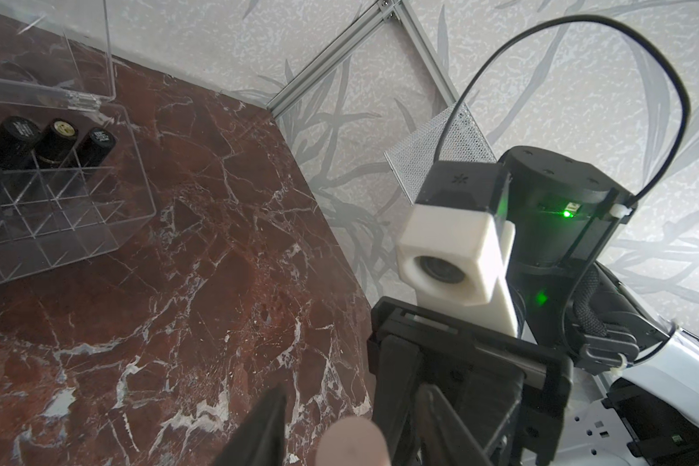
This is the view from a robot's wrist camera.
Does aligning the hand with the organizer at x=74, y=221 involve moving right? Reply YES or NO.
Answer: NO
Would the gripper still be short of the organizer at x=74, y=221 after advancing 9 cm in the direction it points? Reply YES or NO.
Answer: YES
